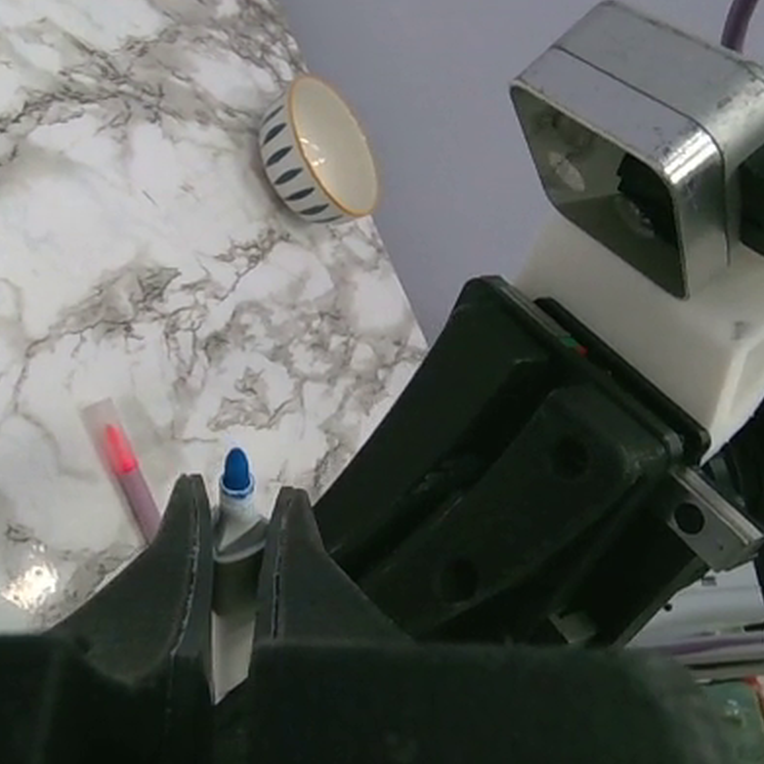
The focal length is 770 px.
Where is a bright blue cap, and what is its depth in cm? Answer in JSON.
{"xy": [237, 485], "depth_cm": 14.2}
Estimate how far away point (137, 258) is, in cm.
45.3
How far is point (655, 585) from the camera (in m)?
0.157
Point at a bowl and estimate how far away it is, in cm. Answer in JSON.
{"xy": [346, 186], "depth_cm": 61.1}
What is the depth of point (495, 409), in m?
0.157
